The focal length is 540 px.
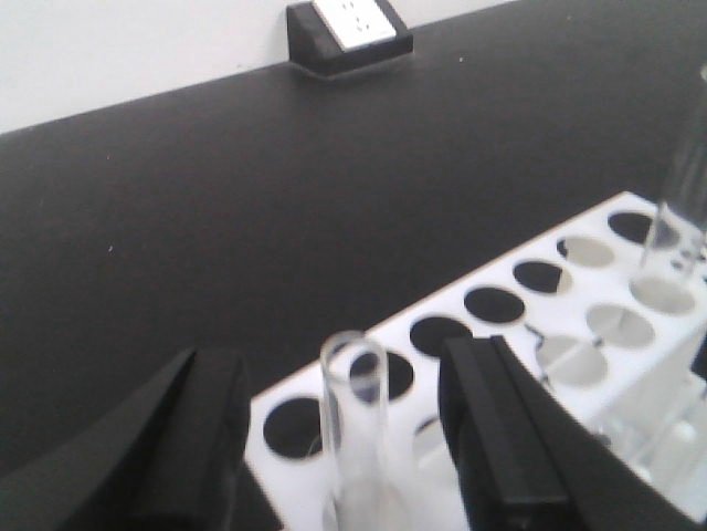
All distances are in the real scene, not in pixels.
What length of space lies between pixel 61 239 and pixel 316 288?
0.217m

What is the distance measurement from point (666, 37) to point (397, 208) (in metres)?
0.569

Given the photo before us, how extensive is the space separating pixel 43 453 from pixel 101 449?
0.244 meters

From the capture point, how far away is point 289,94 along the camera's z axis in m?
0.654

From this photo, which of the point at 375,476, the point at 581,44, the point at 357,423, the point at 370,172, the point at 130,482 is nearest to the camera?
the point at 130,482

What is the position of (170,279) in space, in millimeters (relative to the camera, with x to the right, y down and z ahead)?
(-121, 26, 387)

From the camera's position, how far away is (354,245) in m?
0.409

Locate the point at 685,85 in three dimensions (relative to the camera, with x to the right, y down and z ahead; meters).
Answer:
(0.390, -0.178, 0.622)

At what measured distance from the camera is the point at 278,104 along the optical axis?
633 mm

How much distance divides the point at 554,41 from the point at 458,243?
50.4 cm

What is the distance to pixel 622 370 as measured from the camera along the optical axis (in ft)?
0.624

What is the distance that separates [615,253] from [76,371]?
29.7 centimetres

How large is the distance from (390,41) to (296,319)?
19.13 inches

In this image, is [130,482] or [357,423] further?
[357,423]

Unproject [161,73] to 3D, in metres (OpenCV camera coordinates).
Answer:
(-0.213, -0.200, 0.647)

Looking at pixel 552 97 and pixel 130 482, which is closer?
pixel 130 482

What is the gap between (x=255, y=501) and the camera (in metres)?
0.253

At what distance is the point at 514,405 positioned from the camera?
0.301 feet

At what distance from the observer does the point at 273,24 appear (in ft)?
2.294

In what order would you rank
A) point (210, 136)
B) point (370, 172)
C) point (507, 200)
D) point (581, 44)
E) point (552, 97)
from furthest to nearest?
point (581, 44) → point (552, 97) → point (210, 136) → point (370, 172) → point (507, 200)

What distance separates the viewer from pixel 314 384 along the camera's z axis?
0.615ft

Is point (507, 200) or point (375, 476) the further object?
point (507, 200)

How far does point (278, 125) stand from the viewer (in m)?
0.588
